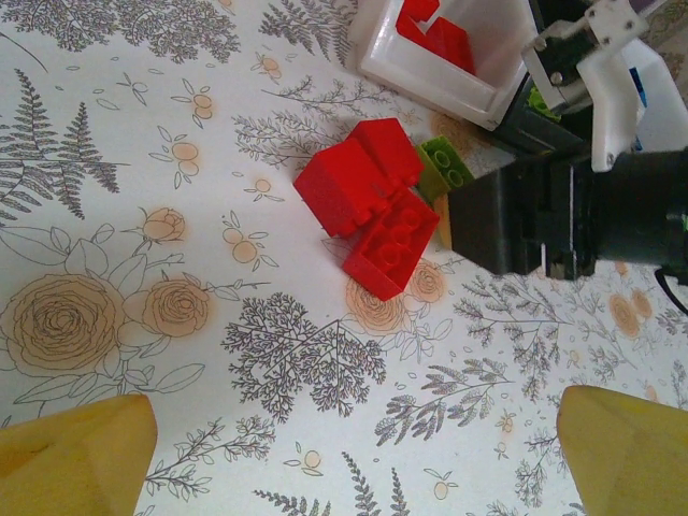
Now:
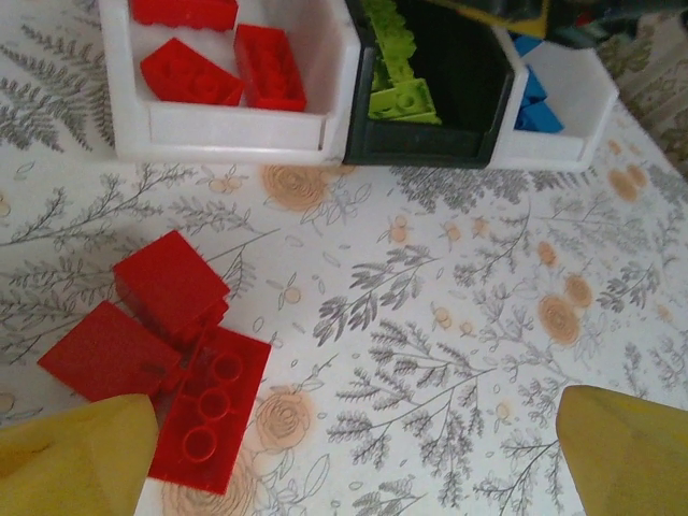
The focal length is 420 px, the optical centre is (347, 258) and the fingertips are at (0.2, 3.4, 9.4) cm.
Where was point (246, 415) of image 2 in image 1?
[417, 257]
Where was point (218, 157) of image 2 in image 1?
[421, 89]
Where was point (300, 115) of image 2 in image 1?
[480, 81]
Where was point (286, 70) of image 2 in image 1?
[464, 55]
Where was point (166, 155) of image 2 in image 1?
[390, 74]
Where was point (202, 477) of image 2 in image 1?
[386, 279]
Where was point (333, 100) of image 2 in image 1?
[507, 79]
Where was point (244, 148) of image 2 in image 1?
[440, 89]
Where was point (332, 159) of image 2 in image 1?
[491, 122]
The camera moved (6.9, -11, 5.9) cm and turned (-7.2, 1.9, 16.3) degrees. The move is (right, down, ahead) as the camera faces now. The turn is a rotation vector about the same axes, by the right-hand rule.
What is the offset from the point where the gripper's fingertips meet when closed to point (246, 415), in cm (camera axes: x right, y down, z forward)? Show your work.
In image 1: (417, 257)
Lens distortion: small
Without the rotation = (417, 257) rotated by (7.2, -1.9, -16.3) degrees = (393, 187)
Parallax in y = 187 - 415 = -228 px
Pixels from centre = 187 - 258 = -71 px
Depth = (focal length × move down - pixels from centre × move ahead) / parallax = (420 × (-11) - (-71) × 5.9) / (-228) = (-4620 - (-418.9)) / (-228) = -4201.1 / (-228) = 18.4 cm
Right of the camera = (x - centre x) × depth / focal length = (246 - 347) × 18.4 / 420 = -4.4 cm
Down from the camera = (y - centre y) × depth / focal length = (415 - 258) × 18.4 / 420 = 6.9 cm
From the fingertips = (right, down, depth) - fingertips = (-4.4, 6.9, 18.4) - (0.2, 3.4, 9.4) = (-4.6, 3.5, 9.0) cm
Between the fingers? no
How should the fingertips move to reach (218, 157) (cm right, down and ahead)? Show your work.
In image 1: (421, 89)
Lens distortion: small
Without the rotation = (421, 89) rotated by (7.2, -1.9, -16.3) degrees = (350, 12)
Parallax in y = 12 - 157 = -145 px
Pixels from centre = 12 - 258 = -246 px
Depth = (focal length × move down - pixels from centre × move ahead) / parallax = (420 × (-11) - (-246) × 5.9) / (-145) = (-4620 - (-1451.4)) / (-145) = -3168.6 / (-145) = 21.9 cm
Right of the camera = (x - centre x) × depth / focal length = (218 - 347) × 21.9 / 420 = -6.7 cm
Down from the camera = (y - centre y) × depth / focal length = (157 - 258) × 21.9 / 420 = -5.3 cm
From the fingertips = (right, down, depth) - fingertips = (-6.7, -5.3, 21.9) - (0.2, 3.4, 9.4) = (-6.9, -8.7, 12.5) cm
Between the fingers? no
